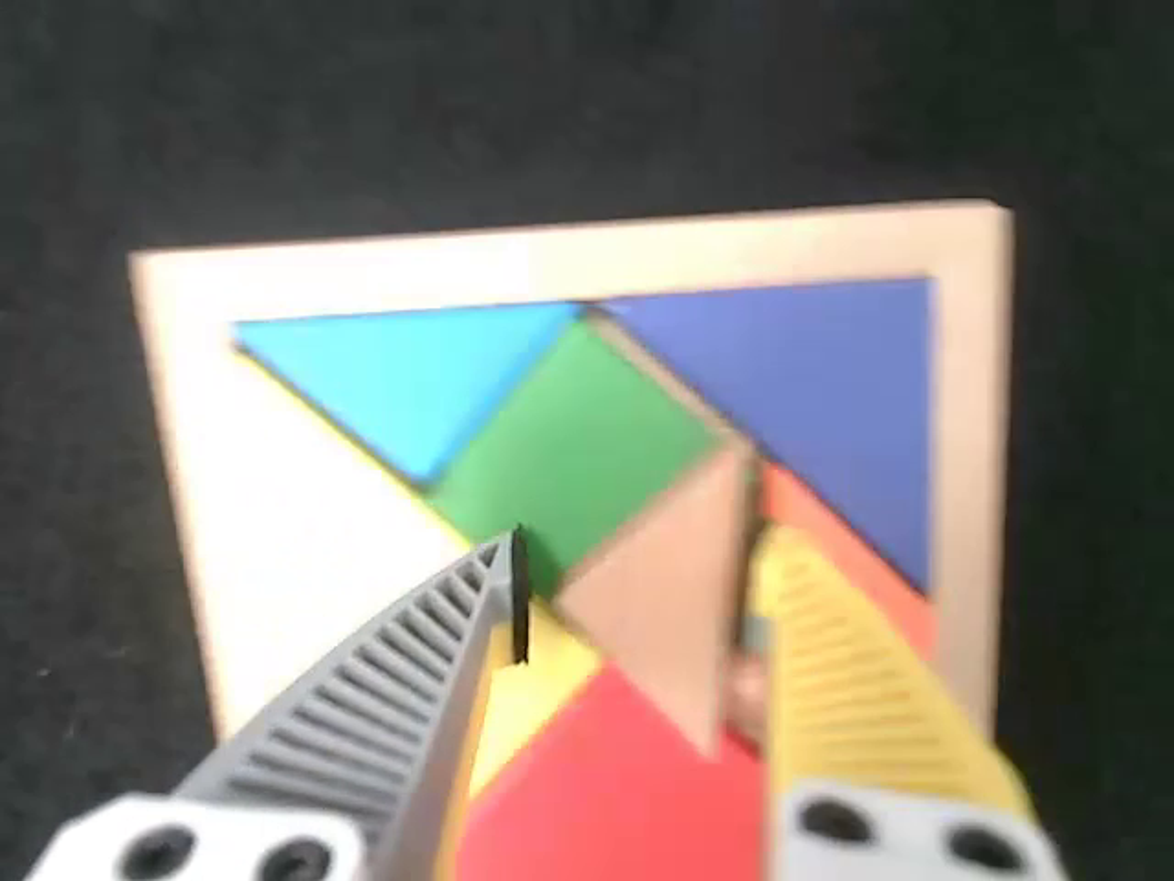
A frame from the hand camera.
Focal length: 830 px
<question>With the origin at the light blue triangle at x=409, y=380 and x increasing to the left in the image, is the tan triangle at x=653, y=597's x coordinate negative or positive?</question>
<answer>Negative</answer>
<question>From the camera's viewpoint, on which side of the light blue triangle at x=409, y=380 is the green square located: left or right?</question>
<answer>Right</answer>
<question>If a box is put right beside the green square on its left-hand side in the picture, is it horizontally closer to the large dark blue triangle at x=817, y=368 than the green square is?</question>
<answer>No</answer>
